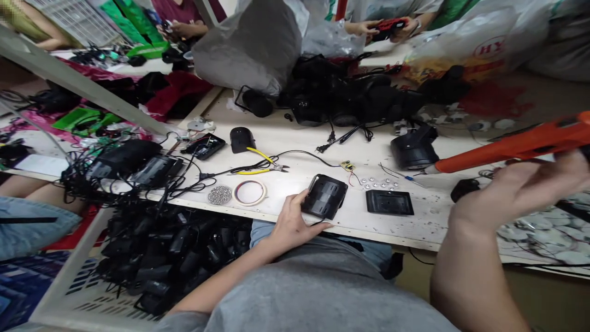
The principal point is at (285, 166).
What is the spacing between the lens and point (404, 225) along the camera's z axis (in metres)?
0.326

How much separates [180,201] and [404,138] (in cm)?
62.7

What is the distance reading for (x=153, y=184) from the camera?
15.11 inches

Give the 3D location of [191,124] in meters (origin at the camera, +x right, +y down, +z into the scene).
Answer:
(-0.339, -0.203, 0.518)

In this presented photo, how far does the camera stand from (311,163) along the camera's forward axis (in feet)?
1.374

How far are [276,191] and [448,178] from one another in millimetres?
445

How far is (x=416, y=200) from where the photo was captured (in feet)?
1.141

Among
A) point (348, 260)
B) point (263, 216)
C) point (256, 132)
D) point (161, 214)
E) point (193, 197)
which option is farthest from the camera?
point (161, 214)

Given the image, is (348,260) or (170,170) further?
(170,170)

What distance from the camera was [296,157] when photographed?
0.433 metres

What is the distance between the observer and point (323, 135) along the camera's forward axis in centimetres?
45.9

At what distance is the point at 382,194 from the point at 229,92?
2.410 ft

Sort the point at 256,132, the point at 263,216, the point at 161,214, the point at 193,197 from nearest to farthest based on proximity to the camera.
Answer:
the point at 263,216 → the point at 193,197 → the point at 256,132 → the point at 161,214

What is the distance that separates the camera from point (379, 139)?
43.6 cm

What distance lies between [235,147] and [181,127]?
24.9 cm

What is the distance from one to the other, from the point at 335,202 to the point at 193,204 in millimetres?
370

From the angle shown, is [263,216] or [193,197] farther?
[193,197]

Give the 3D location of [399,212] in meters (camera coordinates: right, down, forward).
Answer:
(0.253, 0.131, 0.315)

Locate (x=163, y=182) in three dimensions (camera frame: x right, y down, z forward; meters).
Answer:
(-0.340, 0.055, 0.400)

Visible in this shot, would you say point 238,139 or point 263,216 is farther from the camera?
point 238,139

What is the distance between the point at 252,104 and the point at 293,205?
46.0 cm

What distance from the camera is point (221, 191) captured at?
0.397 meters

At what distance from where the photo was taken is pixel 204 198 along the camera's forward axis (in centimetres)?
39.2
